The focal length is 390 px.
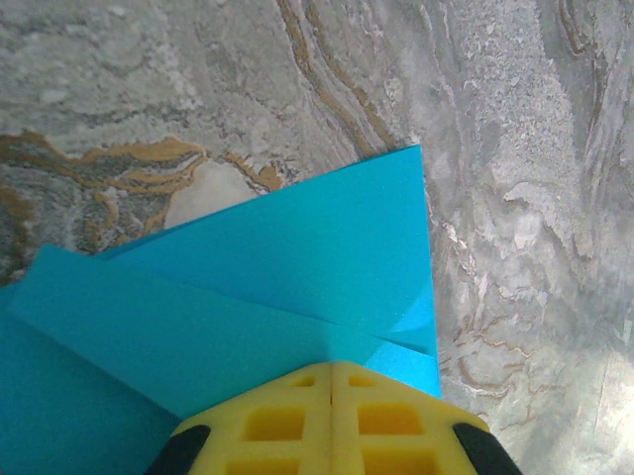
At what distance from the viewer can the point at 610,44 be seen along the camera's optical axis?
0.184 meters

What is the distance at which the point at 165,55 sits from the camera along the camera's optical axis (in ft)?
0.198

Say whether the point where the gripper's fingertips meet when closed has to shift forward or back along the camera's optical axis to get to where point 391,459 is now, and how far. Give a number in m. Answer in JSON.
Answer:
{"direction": "back", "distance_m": 0.034}

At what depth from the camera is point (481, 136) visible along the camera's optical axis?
0.123 meters

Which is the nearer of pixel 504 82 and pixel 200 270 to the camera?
pixel 200 270

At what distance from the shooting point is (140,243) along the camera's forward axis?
0.062 meters

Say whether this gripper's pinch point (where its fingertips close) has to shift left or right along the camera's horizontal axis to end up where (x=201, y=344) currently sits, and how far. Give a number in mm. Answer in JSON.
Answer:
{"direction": "left", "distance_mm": 22}

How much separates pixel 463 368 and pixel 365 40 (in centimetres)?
11.4

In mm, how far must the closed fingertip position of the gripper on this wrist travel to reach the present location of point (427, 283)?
41

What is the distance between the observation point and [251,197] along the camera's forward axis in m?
0.074

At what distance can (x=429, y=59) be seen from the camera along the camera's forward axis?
10.1 cm

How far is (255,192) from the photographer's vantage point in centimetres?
7.4

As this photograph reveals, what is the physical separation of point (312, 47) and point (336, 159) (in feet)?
0.076

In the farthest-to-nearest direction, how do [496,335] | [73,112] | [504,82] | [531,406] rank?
[531,406], [496,335], [504,82], [73,112]

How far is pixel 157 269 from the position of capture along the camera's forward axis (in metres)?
0.062

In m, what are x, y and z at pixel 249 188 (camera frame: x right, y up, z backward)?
(-0.014, 0.009, -0.073)

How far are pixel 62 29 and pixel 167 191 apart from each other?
1.01 inches

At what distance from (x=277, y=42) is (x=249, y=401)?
0.067 metres

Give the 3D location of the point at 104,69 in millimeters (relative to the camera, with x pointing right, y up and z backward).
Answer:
(-31, 24, -55)

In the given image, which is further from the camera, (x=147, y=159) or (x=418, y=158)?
(x=418, y=158)

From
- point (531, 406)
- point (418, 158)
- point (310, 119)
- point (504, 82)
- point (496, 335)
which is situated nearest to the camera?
point (310, 119)

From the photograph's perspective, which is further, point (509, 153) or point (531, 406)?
point (531, 406)

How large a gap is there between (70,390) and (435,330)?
94mm

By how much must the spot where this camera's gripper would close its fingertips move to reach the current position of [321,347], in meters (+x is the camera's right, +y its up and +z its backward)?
(-0.001, 0.011, 0.006)

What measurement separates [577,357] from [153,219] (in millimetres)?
258

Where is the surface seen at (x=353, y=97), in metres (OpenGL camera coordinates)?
(0.007, 0.031, -0.086)

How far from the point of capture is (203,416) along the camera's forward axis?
0.067 meters
